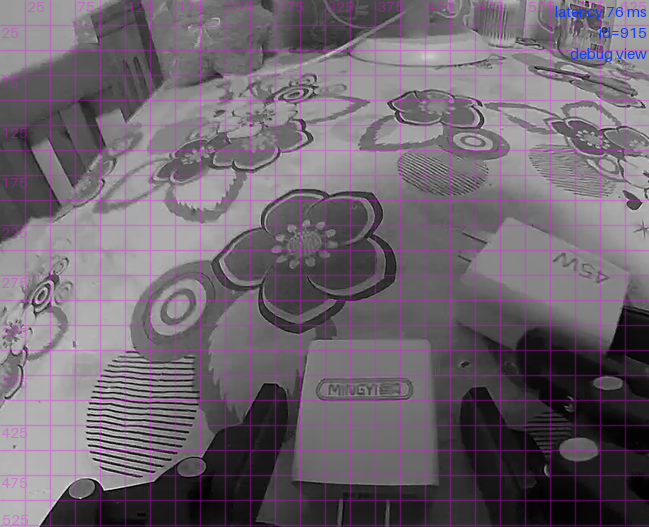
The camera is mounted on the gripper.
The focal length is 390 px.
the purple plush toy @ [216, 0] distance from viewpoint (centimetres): 36.9
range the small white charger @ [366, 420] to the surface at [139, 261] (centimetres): 15.9
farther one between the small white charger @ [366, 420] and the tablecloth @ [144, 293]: tablecloth
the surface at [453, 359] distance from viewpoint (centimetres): 13.1
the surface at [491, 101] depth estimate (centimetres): 28.7
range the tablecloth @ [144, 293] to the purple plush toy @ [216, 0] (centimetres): 37.4
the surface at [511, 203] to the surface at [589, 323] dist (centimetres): 10.8
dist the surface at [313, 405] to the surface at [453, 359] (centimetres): 5.8
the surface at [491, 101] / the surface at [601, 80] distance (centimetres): 20.1
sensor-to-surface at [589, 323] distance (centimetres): 9.4
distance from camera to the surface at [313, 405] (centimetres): 10.2
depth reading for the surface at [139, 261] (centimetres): 19.9
